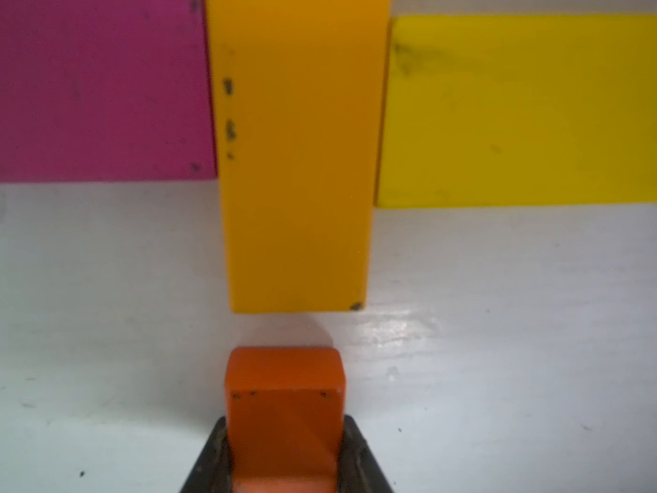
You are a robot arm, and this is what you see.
The z-distance from the camera to the yellow block at pixel (548, 108) is 0.06 m.
The z-distance from the camera to the amber block at pixel (298, 146) is 0.06 m.
The real-world distance between the yellow block at pixel (548, 108) and the dark orange block at pixel (284, 394) is approximately 0.08 m.
The magenta block at pixel (33, 83) lies at roughly 0.05 m from the camera.
Between the amber block at pixel (298, 146) and the point at (307, 476), the distance is 0.08 m.
In the comparison between the point at (608, 220) and the point at (522, 110), the closer to the camera is the point at (522, 110).
Along the camera's viewing axis, the dark orange block at pixel (284, 394) is 0.07 m out.
